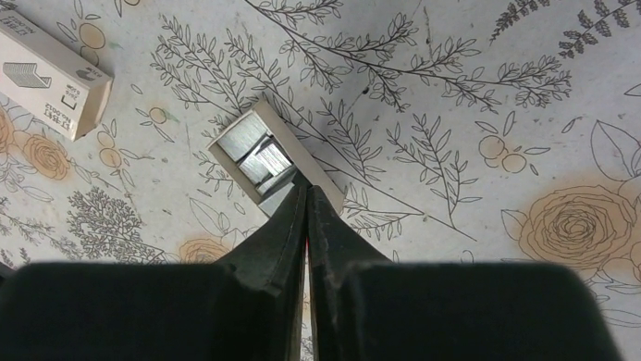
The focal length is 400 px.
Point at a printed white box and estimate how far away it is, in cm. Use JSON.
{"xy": [39, 73], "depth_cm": 16.7}
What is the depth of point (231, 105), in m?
0.169
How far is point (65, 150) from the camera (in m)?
0.207
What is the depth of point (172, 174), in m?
0.195
